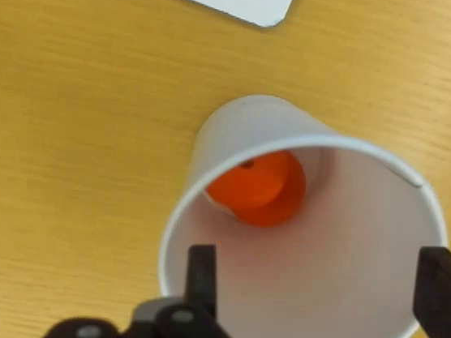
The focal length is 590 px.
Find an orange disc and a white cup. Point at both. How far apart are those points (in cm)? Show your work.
Orange disc: at (246, 188), depth ≈ 27.4 cm
White cup: at (315, 273), depth ≈ 24.3 cm
Difference in the image plane ≈ 4.4 cm
Depth difference = 27.4 - 24.3 = 3.1 cm
Total distance = √(difference in the image plane² + depth difference²) = √(4.4² + 3.1²) = 5.4 cm
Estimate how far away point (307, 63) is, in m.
0.266
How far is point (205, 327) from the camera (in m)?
0.119
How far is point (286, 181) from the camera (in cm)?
27.9
